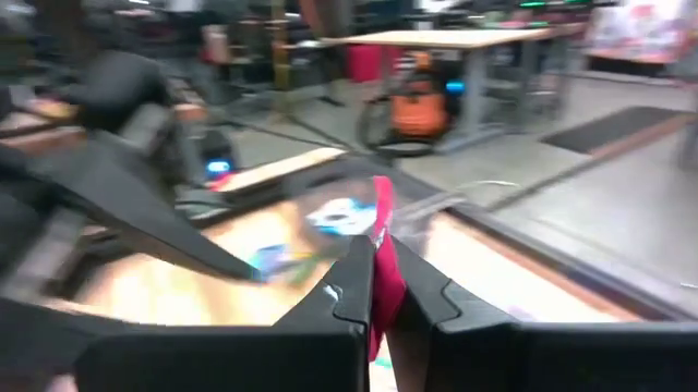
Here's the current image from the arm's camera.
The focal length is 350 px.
**Which is nearer to us in this shot, the spot at pixel (x=276, y=255) or the spot at pixel (x=232, y=27)?**
the spot at pixel (x=276, y=255)

**Which is nearer to us in this shot, the spot at pixel (x=601, y=175) or the spot at pixel (x=578, y=266)?**
the spot at pixel (x=578, y=266)

**Which is nearer to us in this shot, the spot at pixel (x=356, y=142) or the spot at pixel (x=408, y=208)?**
the spot at pixel (x=408, y=208)

**What distance separates the spot at pixel (x=608, y=66) from the camera? Round it.**
4.3 m

**How much distance lies between the spot at pixel (x=408, y=208) and the spot at pixel (x=608, y=66), point to point? Round it.**
5.2 m

**What is the true 3D distance from the spot at pixel (x=601, y=175) to the spot at pixel (x=232, y=27)? Round it.**
3.6 m

